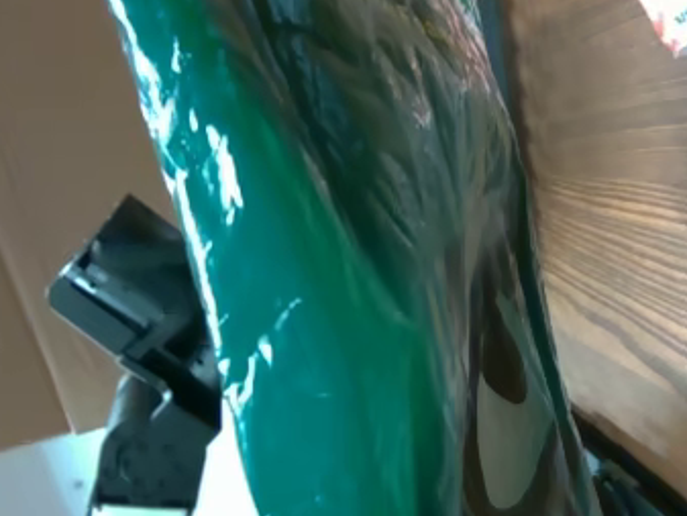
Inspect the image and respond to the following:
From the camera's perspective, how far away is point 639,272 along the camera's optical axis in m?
0.45

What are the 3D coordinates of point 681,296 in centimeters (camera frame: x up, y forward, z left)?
(-2.5, 40.3, -21.8)

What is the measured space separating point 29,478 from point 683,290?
1.82 metres

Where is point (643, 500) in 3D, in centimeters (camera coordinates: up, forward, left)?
(-18.0, 46.0, -22.2)

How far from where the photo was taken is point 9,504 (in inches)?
71.04

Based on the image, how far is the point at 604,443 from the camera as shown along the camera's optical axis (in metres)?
0.57

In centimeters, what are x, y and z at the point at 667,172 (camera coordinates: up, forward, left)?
(5.3, 39.0, -20.0)

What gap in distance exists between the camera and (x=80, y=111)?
0.86 metres

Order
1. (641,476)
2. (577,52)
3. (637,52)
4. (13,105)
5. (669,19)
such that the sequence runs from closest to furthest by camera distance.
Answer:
(669,19), (637,52), (577,52), (641,476), (13,105)

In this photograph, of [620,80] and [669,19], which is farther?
[620,80]

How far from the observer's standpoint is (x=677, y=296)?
1.329 ft

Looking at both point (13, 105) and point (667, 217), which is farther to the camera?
point (13, 105)

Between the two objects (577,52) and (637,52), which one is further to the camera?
(577,52)

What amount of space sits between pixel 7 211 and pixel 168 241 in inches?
24.13

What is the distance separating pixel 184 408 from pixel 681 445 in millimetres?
337

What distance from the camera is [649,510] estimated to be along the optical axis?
0.45 m

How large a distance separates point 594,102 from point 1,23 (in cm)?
70.7

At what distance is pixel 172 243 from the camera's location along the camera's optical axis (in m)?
0.37

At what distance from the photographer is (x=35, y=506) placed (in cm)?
181.9

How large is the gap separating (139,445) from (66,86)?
0.62 metres

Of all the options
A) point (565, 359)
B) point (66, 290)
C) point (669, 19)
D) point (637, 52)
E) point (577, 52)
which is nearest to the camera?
point (669, 19)

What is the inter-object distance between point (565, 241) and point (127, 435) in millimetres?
374

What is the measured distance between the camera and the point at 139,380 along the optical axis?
376 mm
